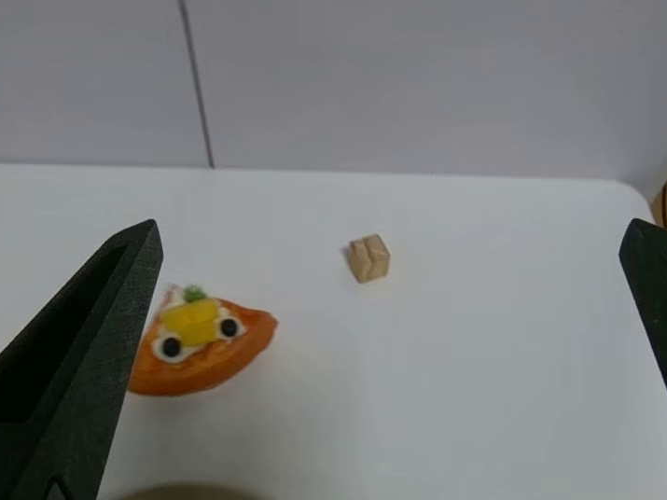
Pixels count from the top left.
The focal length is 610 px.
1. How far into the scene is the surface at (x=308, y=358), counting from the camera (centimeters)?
Somewhere near 43.0 cm.
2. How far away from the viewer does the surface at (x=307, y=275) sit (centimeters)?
47.0 cm, roughly.
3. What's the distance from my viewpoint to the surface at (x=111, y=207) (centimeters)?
49.6 cm.
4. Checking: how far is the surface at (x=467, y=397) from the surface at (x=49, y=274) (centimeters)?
I'd say 32.1 cm.
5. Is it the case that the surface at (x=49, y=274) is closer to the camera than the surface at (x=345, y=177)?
Yep
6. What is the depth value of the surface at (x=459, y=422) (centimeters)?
Its depth is about 41.1 cm.
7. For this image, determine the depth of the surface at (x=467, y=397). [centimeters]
Looks like 42.1 cm.
